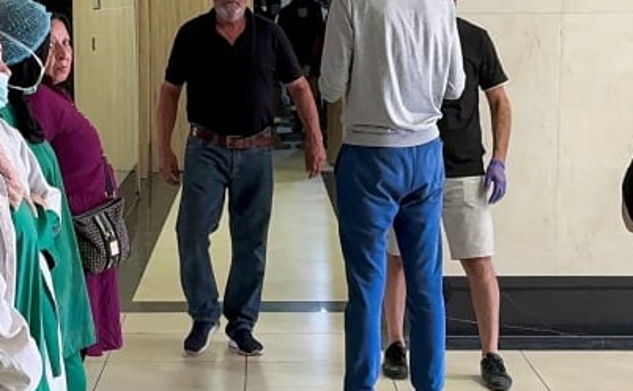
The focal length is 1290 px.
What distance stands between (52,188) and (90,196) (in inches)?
22.7

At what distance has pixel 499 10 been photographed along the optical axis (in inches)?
228

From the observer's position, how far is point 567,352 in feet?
18.9

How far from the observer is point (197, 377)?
17.5ft

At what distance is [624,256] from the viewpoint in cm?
598

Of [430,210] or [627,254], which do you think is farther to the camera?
[627,254]

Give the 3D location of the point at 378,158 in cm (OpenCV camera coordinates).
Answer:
(21, -12, 427)

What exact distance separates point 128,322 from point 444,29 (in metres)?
2.66

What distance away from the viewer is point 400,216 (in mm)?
4414

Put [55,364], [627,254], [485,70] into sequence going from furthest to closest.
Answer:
[627,254], [485,70], [55,364]

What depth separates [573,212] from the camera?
19.5ft

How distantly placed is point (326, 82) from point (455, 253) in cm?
108

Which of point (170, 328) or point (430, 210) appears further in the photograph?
point (170, 328)

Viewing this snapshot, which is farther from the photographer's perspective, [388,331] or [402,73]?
[388,331]

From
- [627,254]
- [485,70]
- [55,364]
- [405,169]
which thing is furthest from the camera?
[627,254]

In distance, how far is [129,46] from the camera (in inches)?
438

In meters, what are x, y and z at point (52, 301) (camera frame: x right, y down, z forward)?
(-0.60, 0.24, 2.99)

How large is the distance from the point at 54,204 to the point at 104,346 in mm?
848

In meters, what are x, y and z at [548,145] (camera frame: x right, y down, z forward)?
(1.06, -0.23, 5.90)

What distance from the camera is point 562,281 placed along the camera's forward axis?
5.98 meters

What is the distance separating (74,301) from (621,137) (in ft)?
10.7

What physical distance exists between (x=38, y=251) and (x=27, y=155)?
31cm

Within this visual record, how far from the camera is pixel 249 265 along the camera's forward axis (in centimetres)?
567
